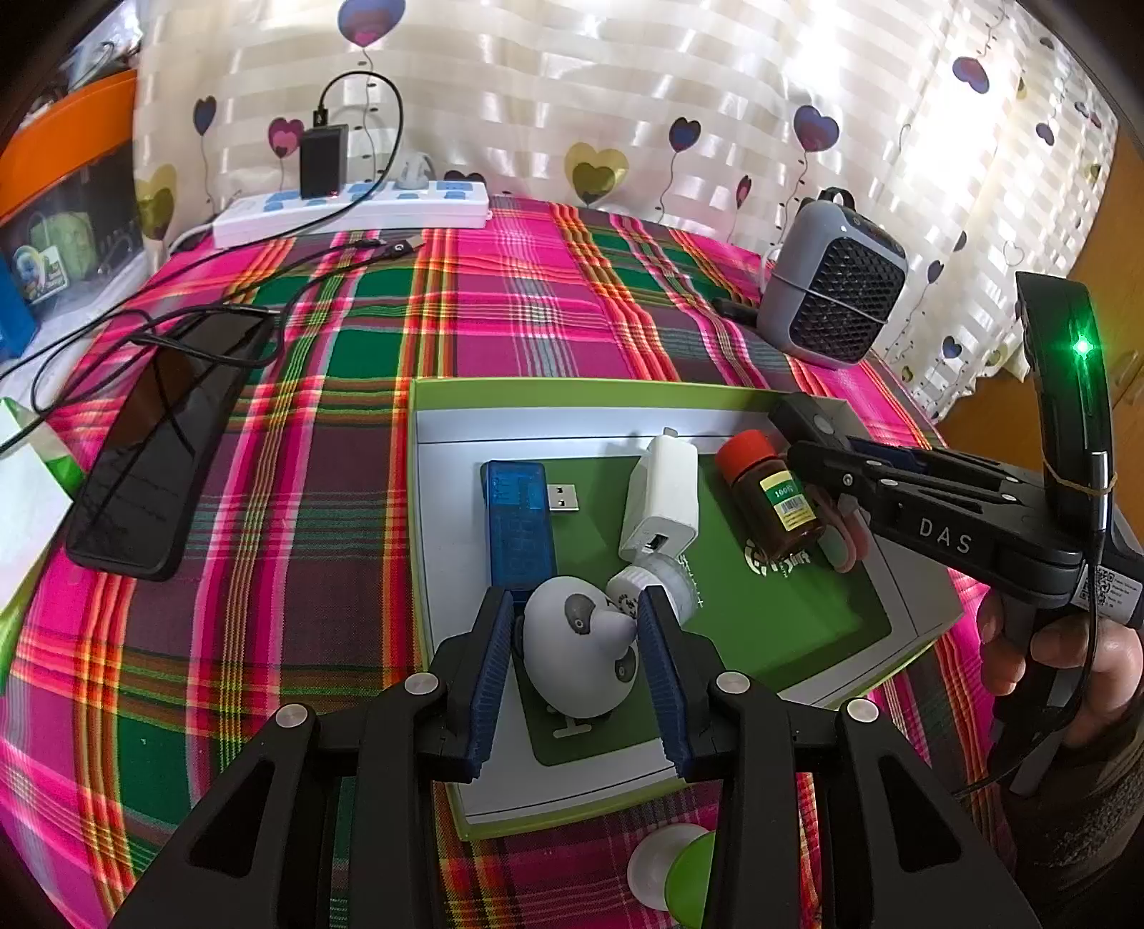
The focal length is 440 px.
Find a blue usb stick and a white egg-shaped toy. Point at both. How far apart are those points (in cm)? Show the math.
Blue usb stick: at (522, 553), depth ≈ 14.0 cm
White egg-shaped toy: at (581, 659), depth ≈ 11.0 cm
Difference in the image plane ≈ 3.1 cm
Depth difference = 14.0 − 11.0 = 3.0 cm
Distance = √(difference in the image plane² + depth difference²) = √(3.1² + 3.0²) = 4.3 cm
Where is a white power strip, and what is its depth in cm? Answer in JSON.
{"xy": [447, 204], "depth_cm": 30.3}
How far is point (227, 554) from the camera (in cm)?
12.6
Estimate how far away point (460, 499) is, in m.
0.164
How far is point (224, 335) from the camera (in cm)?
17.4
